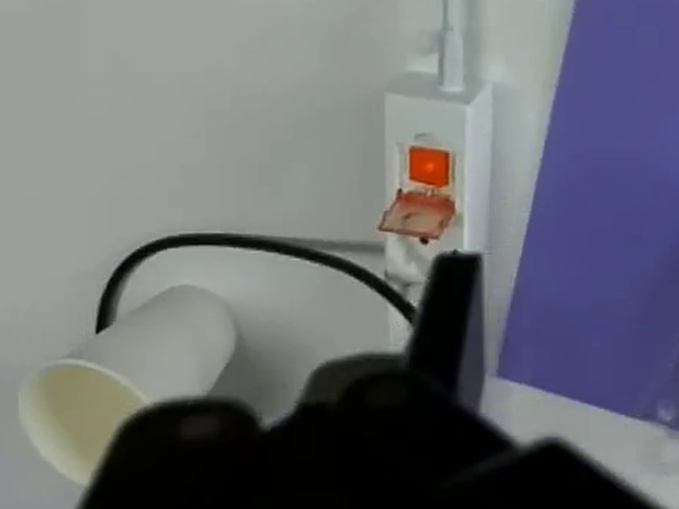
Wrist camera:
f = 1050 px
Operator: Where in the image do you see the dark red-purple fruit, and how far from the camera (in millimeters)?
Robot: There isn't a dark red-purple fruit in this view.
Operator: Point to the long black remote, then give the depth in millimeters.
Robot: There isn't a long black remote in this view.
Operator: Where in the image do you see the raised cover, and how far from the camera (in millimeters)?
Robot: (418, 216), 543 mm
